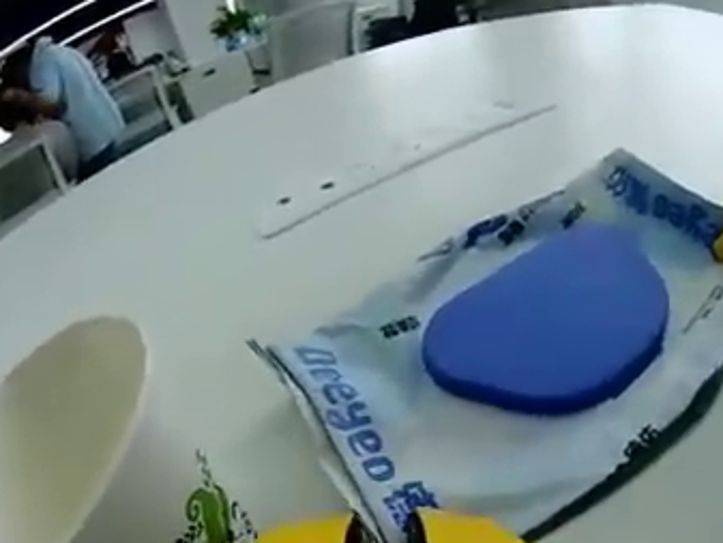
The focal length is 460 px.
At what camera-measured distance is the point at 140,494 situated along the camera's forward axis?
0.07 meters

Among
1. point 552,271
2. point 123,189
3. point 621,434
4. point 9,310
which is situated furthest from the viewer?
point 123,189

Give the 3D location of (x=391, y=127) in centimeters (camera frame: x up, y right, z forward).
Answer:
(13.5, 2.8, 41.1)

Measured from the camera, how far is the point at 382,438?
0.14 m

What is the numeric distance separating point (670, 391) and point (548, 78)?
0.45 metres

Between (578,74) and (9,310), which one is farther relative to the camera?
(578,74)

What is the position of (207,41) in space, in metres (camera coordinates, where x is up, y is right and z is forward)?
(2.775, -1.822, 4.707)

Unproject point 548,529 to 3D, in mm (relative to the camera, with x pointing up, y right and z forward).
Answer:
(-73, 54, 107)

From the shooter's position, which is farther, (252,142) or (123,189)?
(123,189)

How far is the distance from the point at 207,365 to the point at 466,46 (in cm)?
71.6

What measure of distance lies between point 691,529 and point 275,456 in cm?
14.4

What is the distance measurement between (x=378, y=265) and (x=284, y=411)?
0.309 ft

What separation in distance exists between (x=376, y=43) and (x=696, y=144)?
2.50m

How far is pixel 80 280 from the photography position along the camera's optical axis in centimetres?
34.2

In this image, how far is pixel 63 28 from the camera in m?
4.06

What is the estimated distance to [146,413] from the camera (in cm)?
7.7

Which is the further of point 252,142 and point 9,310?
point 252,142

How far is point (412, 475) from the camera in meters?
0.13

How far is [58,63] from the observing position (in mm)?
1713

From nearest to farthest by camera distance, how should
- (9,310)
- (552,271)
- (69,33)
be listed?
1. (552,271)
2. (9,310)
3. (69,33)

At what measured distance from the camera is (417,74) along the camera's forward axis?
0.59 meters

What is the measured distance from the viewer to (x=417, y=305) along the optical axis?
188 mm

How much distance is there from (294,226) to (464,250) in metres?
0.13
